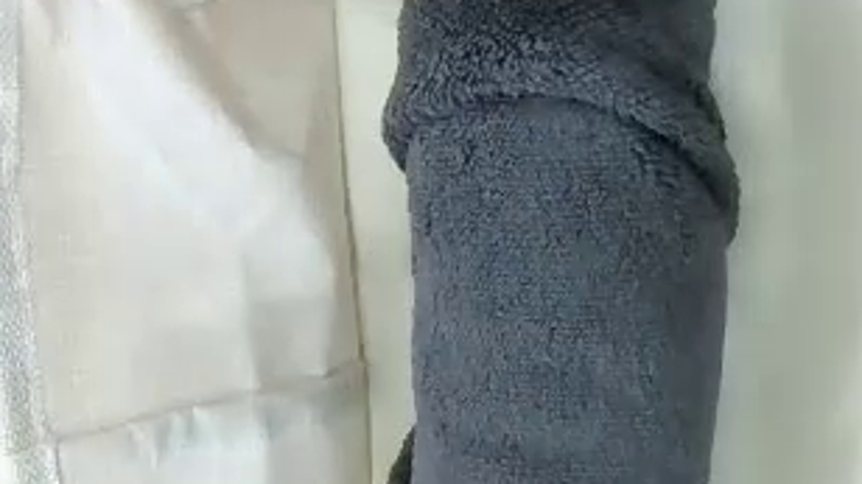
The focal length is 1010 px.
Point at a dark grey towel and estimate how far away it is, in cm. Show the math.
Pixel: (558, 325)
Opposite edges: (416, 301), (727, 318)
Size in pixels = sqrt((727 - 416)^2 + (318 - 301)^2) = 311 px
True size ≈ 6.8 cm
Depth = focal length * true size / size in pixels = 1010 * 6.8 / 311 = 22.1 cm
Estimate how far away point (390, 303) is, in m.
0.313
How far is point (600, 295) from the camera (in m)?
0.201
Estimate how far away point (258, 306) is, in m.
0.283
